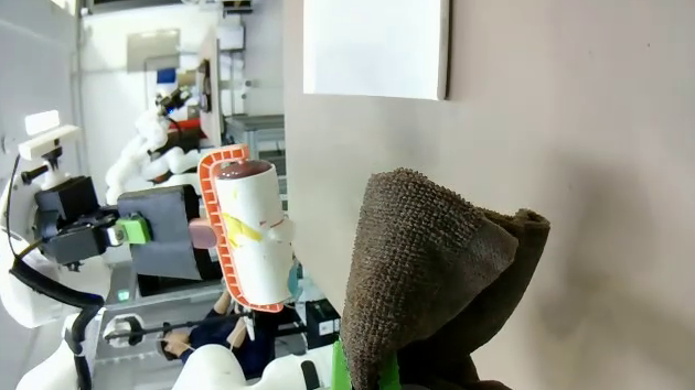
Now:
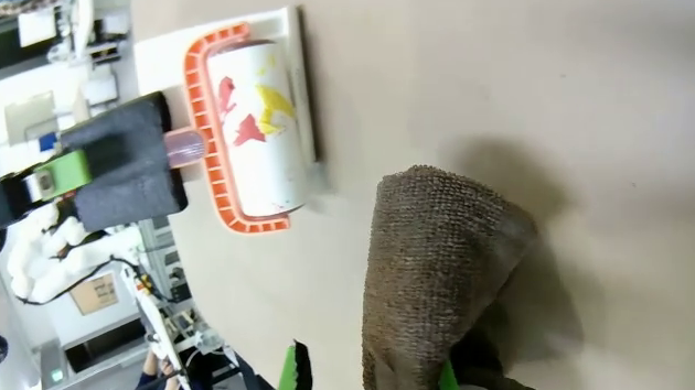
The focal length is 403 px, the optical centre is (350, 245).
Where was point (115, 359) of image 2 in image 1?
[185, 293]
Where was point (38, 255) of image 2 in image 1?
[137, 174]
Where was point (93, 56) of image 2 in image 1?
[225, 4]
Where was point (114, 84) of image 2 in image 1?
[242, 35]
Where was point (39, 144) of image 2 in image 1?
[156, 76]
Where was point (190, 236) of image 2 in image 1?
[302, 168]
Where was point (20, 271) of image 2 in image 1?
[117, 183]
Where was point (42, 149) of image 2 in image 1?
[159, 81]
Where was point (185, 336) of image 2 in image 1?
hidden
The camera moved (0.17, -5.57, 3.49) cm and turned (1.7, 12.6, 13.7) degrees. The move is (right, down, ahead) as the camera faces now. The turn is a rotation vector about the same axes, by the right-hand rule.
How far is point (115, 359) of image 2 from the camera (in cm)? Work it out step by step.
Same point in image 1: (185, 293)
Lens distortion: too large to triangulate
Depth by eye ≈ 471.4 cm
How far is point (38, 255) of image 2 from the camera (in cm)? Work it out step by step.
Same point in image 1: (137, 174)
Lens distortion: too large to triangulate
Depth by eye ≈ 155.0 cm
